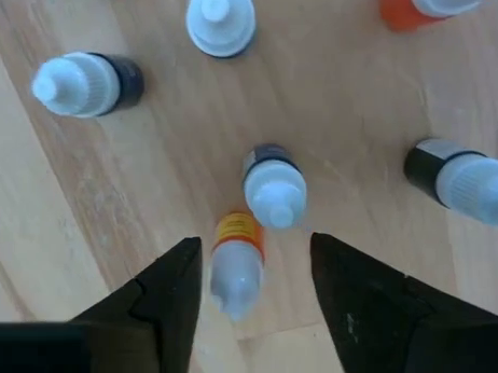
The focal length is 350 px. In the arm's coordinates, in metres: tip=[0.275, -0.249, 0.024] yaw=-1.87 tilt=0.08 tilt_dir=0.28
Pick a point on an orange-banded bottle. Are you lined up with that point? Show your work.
Orange-banded bottle: at (234, 259)
Going straight down, the gripper lands at: (254, 243)
Error right in the picture ≈ -0.005 m
Error up in the picture ≈ -0.003 m
Picture right, in the arm's axes = (cos(yaw), sin(yaw)) = (cos(-1.87), sin(-1.87)) = (-0.295, -0.956)
Picture up, in the arm's axes = (-sin(yaw), cos(yaw)) = (0.956, -0.295)
Move = error right * picture right + error up * picture up = -0.005 * (-0.295, -0.956) + (-0.003) * (0.956, -0.295) = (-0.001, 0.006) m
Goal = tip + move = (0.275, -0.249) + (-0.001, 0.006) = (0.274, -0.243) m
Distance to move = sqrt((-0.001)^2 + 0.006^2) = 0.006 m
Lined up (within 0.02 m)? 0.006 < 0.02, so yes
